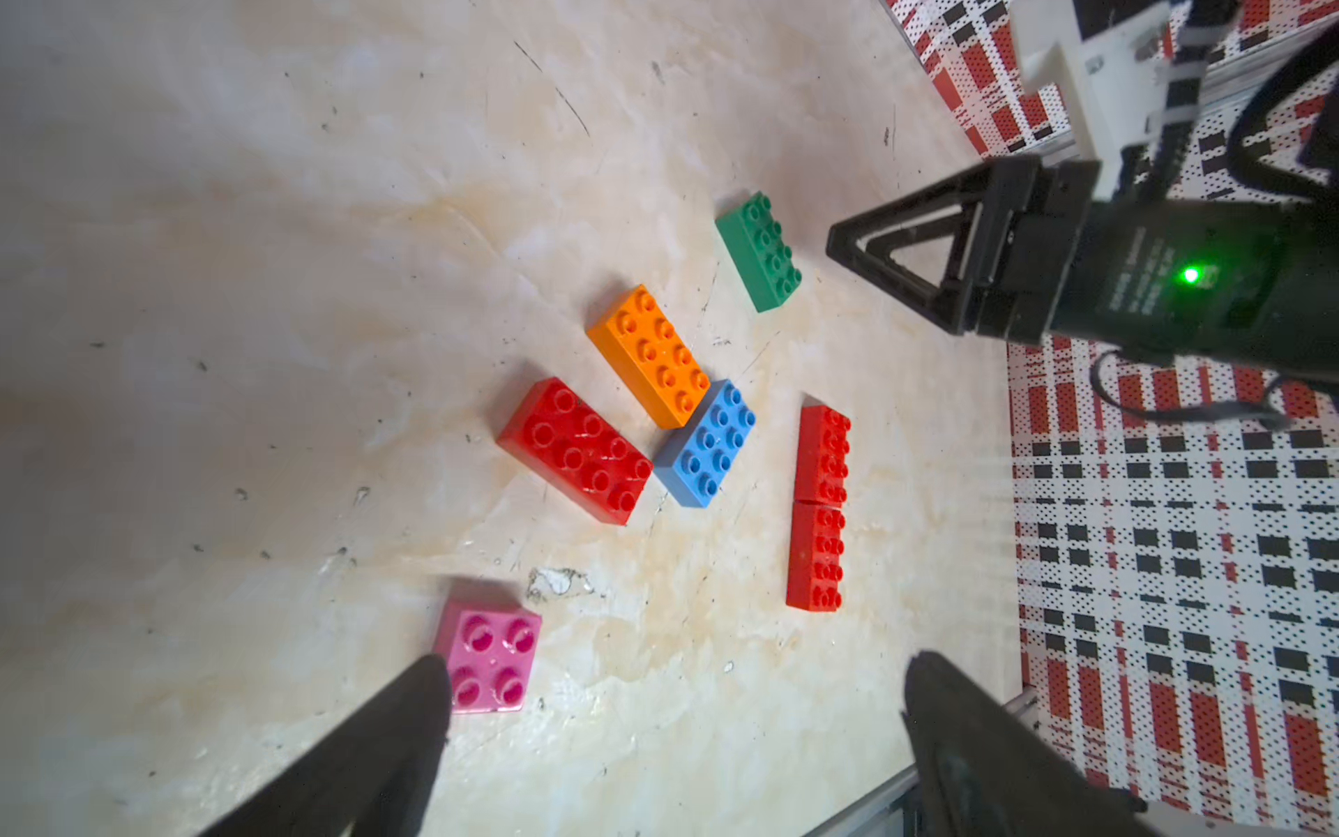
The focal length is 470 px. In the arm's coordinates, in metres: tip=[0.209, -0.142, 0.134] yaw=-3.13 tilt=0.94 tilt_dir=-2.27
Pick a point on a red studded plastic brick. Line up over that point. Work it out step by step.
Red studded plastic brick: pixel (816, 524)
Spot straight below the gripper: (487, 604)
Gap right in the image ≈ 0.210 m
Gap up in the image ≈ 0.022 m
Image right, in the arm's axes = (cos(yaw), sin(yaw)) = (cos(-3.13), sin(-3.13)) = (-1.000, -0.012)
Image up, in the arm's axes = (-sin(yaw), cos(yaw)) = (0.012, -1.000)
Move = gap right × image right + gap up × image up = 0.210 × (-1.000, -0.012) + 0.022 × (0.012, -1.000) = (-0.210, -0.025) m
Target = tip + move = (0.209, -0.142) + (-0.210, -0.025) = (-0.001, -0.167) m
Distance to move = √((-0.210)² + (-0.025)²) = 0.211 m
Lined up to begin with (within 0.02 m)? 0.211 ≥ 0.02, so no
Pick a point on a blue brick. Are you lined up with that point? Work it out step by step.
Blue brick: pixel (694, 460)
Spot straight below the gripper: (487, 604)
Gap right in the image ≈ 0.099 m
Gap up in the image ≈ 0.054 m
Image right, in the arm's axes = (cos(yaw), sin(yaw)) = (cos(-3.13), sin(-3.13)) = (-1.000, -0.012)
Image up, in the arm's axes = (-sin(yaw), cos(yaw)) = (0.012, -1.000)
Move = gap right × image right + gap up × image up = 0.099 × (-1.000, -0.012) + 0.054 × (0.012, -1.000) = (-0.098, -0.055) m
Target = tip + move = (0.209, -0.142) + (-0.098, -0.055) = (0.111, -0.197) m
Distance to move = √((-0.098)² + (-0.055)²) = 0.112 m
Lined up (within 0.02 m)? 0.112 ≥ 0.02, so no
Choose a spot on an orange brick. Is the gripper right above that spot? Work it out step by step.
Orange brick: pixel (634, 338)
Spot straight below the gripper: (487, 604)
Gap right in the image ≈ 0.060 m
Gap up in the image ≈ 0.106 m
Image right, in the arm's axes = (cos(yaw), sin(yaw)) = (cos(-3.13), sin(-3.13)) = (-1.000, -0.012)
Image up, in the arm's axes = (-sin(yaw), cos(yaw)) = (0.012, -1.000)
Move = gap right × image right + gap up × image up = 0.060 × (-1.000, -0.012) + 0.106 × (0.012, -1.000) = (-0.059, -0.107) m
Target = tip + move = (0.209, -0.142) + (-0.059, -0.107) = (0.150, -0.249) m
Distance to move = √((-0.059)² + (-0.107)²) = 0.122 m
Lined up (within 0.02 m)? 0.122 ≥ 0.02, so no
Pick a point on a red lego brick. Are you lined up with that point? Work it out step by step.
Red lego brick: pixel (560, 437)
Spot straight below the gripper: (487, 604)
Gap right in the image ≈ 0.025 m
Gap up in the image ≈ 0.059 m
Image right, in the arm's axes = (cos(yaw), sin(yaw)) = (cos(-3.13), sin(-3.13)) = (-1.000, -0.012)
Image up, in the arm's axes = (-sin(yaw), cos(yaw)) = (0.012, -1.000)
Move = gap right × image right + gap up × image up = 0.025 × (-1.000, -0.012) + 0.059 × (0.012, -1.000) = (-0.024, -0.059) m
Target = tip + move = (0.209, -0.142) + (-0.024, -0.059) = (0.185, -0.201) m
Distance to move = √((-0.024)² + (-0.059)²) = 0.064 m
Lined up (within 0.02 m)? 0.064 ≥ 0.02, so no
